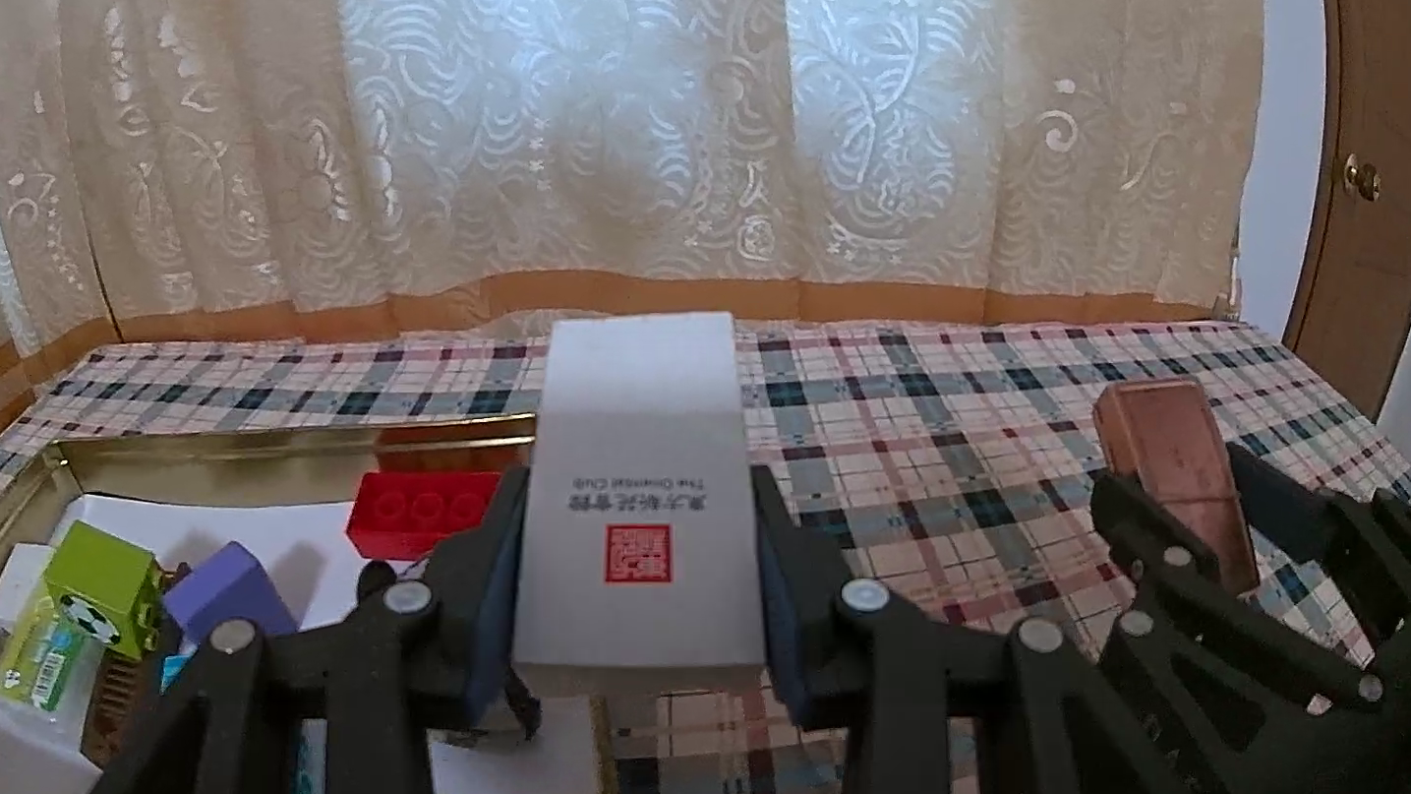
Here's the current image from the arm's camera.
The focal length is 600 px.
Prompt: Would a 0.8 inches slot accommodate the white carton at 639,592 widthwise? Return a boolean.
Response: false

Prompt: What depth does the camera see the white carton at 639,592 at (inches)? A rough figure will do. Number only.
Response: 4

Prompt: How much distance separates the camera from the gold tray (inches)? A rough figure will do. Number only.
Response: 9

Prompt: From this vantage point, how far off is the purple block (inches)? A rough figure will do. Number only.
Response: 6

